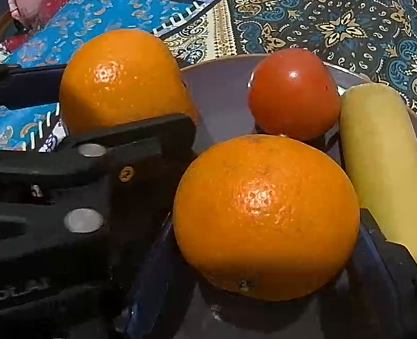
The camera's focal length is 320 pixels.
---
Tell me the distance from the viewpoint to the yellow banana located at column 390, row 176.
Roughly 11cm

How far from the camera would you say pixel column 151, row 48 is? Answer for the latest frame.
Roughly 12cm

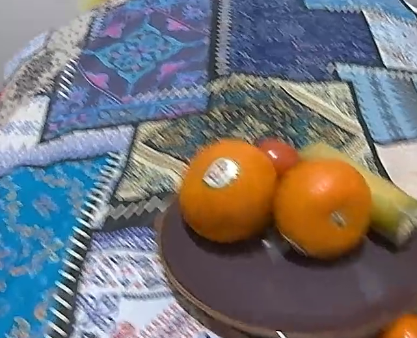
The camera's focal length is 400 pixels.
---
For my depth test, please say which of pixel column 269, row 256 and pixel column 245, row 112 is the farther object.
Pixel column 245, row 112

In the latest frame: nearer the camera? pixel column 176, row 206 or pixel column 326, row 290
Pixel column 326, row 290

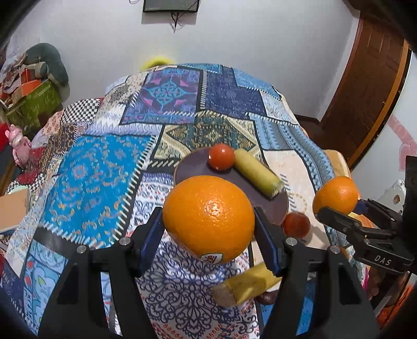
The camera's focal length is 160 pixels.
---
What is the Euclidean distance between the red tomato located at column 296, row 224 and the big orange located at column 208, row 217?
Roughly 18cm

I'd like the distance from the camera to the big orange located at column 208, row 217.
Roughly 8cm

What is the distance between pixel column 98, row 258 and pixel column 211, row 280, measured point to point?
Roughly 14cm

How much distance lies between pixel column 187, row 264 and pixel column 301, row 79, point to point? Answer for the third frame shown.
Roughly 196cm

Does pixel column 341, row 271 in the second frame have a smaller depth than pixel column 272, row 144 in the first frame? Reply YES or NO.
NO

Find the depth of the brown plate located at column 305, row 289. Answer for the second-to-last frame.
Roughly 23cm

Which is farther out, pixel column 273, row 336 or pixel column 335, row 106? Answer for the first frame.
Pixel column 335, row 106

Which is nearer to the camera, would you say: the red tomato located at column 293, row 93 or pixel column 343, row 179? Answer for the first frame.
Pixel column 343, row 179

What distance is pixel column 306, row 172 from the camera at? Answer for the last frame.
Roughly 30cm

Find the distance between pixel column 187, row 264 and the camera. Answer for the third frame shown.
Roughly 16cm

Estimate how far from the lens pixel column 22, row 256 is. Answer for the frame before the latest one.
Roughly 29cm

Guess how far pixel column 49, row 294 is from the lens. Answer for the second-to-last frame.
Roughly 25cm

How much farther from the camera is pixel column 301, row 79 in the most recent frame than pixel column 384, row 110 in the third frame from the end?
125cm

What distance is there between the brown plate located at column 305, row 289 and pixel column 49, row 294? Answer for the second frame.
Roughly 17cm

